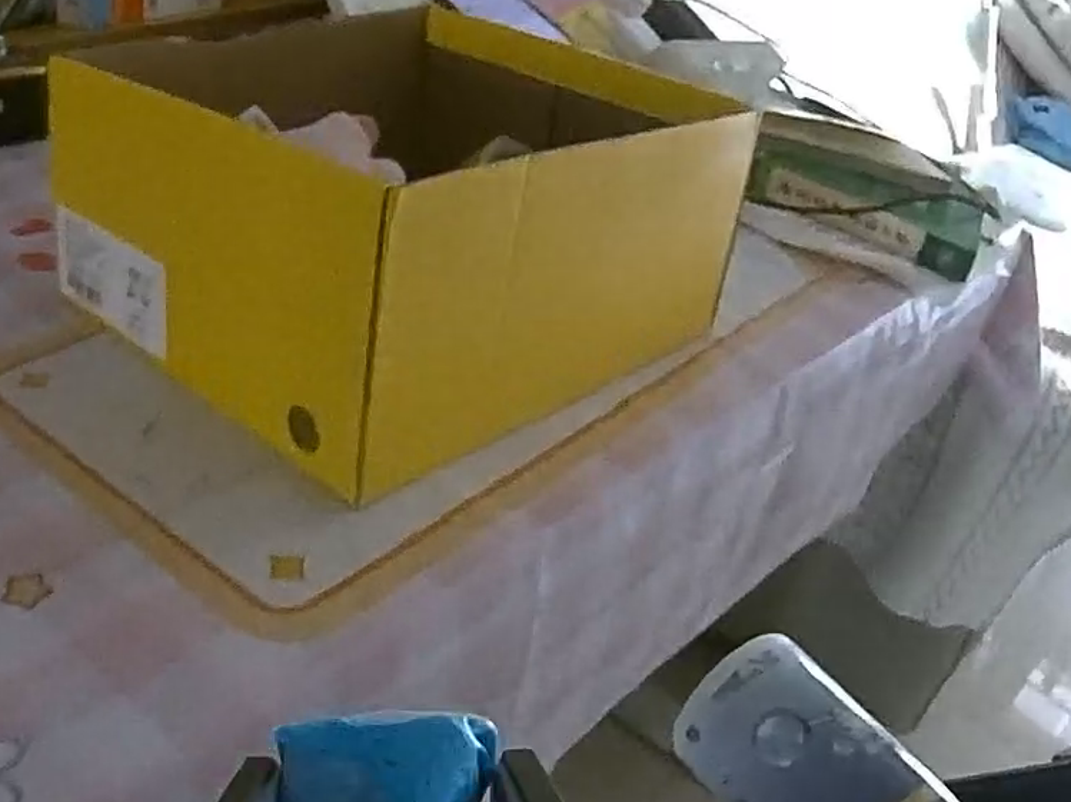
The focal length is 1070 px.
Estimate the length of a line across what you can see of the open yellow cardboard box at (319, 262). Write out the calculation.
Actual size ≈ 30.6 cm
Endpoints: (62, 290), (735, 217)
Size in the image = √((735 − 62)² + (290 − 217)²) = 677 px
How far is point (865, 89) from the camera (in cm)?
195.4
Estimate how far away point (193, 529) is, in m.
0.353
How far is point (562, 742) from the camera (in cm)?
47.8
